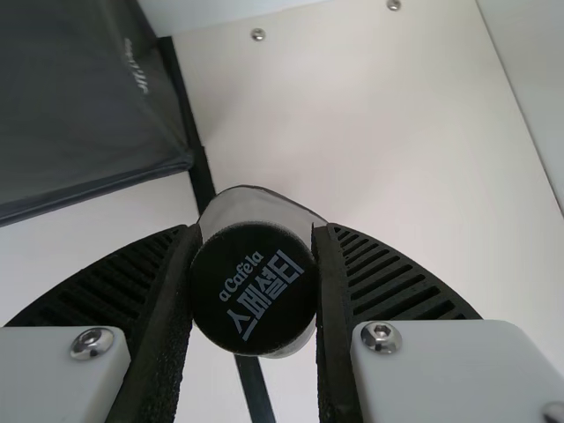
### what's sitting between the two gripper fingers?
a bottle with a black lid

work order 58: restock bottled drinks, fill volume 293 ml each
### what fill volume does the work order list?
293 ml

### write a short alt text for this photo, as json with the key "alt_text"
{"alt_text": "top-down view of a black-capped bottle between two ribbed black gripper fingers, over a pale surface"}

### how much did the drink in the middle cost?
can't tell from the photo

### Can you tell how far the dark cap at 253,285 is from the camera in centimeters? Reply in plain English.
Roughly 9.4 centimeters.

